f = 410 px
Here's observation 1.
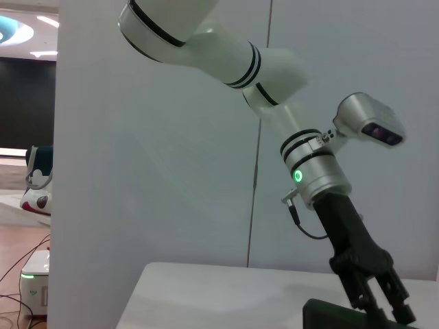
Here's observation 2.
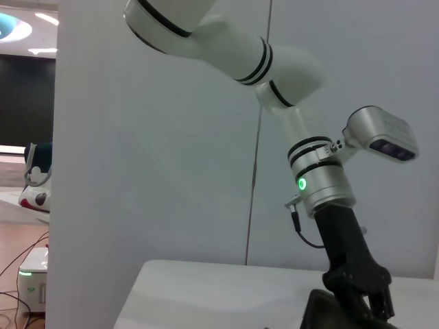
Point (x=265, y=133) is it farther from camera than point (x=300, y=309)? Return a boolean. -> True
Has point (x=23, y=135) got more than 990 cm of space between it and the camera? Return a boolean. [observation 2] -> False
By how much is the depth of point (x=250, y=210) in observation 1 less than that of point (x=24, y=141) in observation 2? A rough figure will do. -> 424 cm.
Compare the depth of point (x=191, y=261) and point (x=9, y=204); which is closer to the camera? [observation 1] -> Point (x=191, y=261).
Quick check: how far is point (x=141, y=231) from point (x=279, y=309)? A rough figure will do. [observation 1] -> Roughly 30 cm.
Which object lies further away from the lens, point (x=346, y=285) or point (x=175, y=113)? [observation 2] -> Point (x=175, y=113).
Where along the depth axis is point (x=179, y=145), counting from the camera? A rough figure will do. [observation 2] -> Roughly 75 cm.
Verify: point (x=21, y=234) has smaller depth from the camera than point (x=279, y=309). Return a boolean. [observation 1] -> False
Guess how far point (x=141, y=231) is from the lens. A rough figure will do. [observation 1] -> Roughly 77 cm.
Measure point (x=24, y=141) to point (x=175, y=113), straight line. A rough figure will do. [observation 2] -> Roughly 486 cm.
